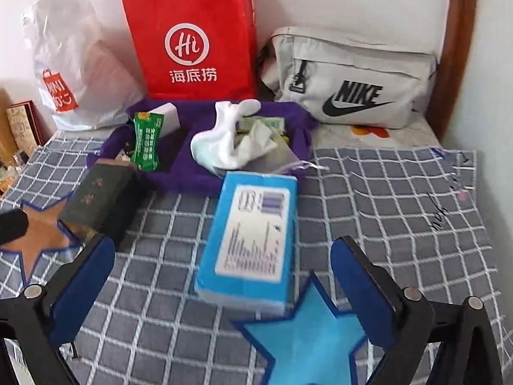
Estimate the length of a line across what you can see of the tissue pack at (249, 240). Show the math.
Physical span ≈ 8.7 cm
Opposite edges: (209, 235), (292, 246)
Apparent span = √((292 − 209)² + (246 − 235)²) = 84 px
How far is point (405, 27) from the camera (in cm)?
43.3
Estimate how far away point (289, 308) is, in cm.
24.8
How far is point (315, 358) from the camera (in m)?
0.198
